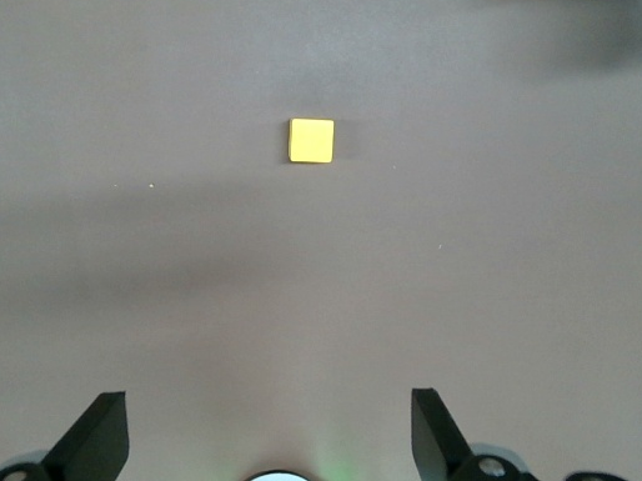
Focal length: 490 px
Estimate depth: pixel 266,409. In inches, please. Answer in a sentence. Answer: Pixel 266,409 appears at a camera distance of 28.1 in.
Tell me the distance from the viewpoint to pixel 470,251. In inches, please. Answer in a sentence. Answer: Pixel 470,251 is at a depth of 26.6 in.
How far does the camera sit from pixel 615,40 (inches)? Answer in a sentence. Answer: The distance between the camera and pixel 615,40 comes out to 24.2 in.
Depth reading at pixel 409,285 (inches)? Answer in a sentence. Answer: In camera coordinates, pixel 409,285 has a depth of 26.8 in.
